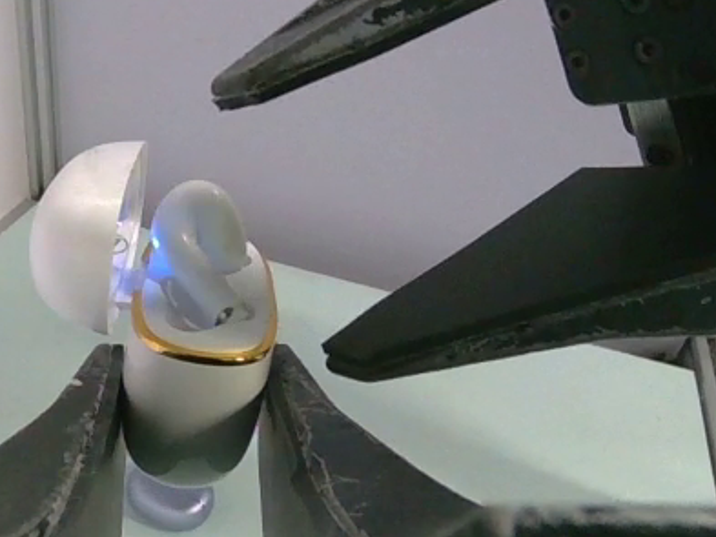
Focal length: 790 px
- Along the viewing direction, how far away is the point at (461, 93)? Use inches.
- Approx. 30.2 in.
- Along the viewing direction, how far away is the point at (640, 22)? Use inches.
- Approx. 6.0 in.
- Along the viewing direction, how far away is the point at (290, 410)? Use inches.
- Approx. 4.3 in.
